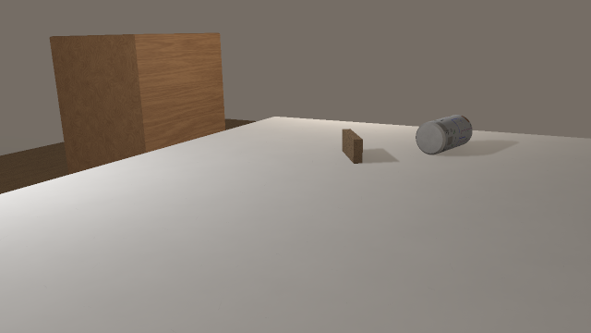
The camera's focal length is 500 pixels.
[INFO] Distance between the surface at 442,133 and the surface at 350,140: 18.0 cm
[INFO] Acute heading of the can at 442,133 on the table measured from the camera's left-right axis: 46°
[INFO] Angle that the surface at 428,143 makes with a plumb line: 0°
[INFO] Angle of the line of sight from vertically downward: 75°
